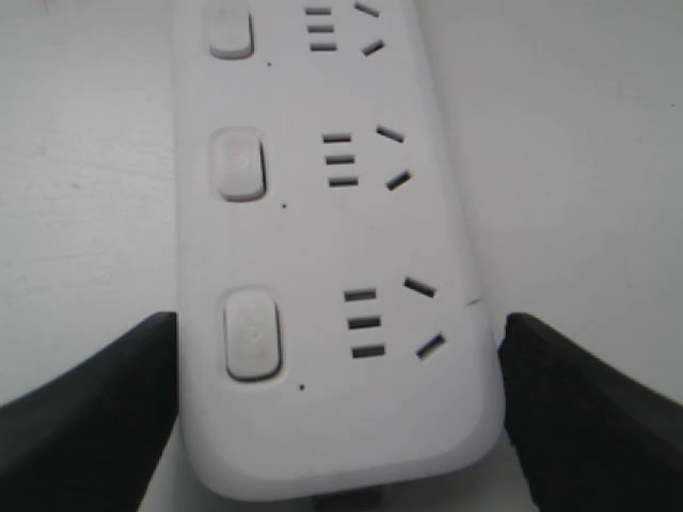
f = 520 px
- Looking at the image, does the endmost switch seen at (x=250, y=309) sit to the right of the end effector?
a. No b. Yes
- a. No
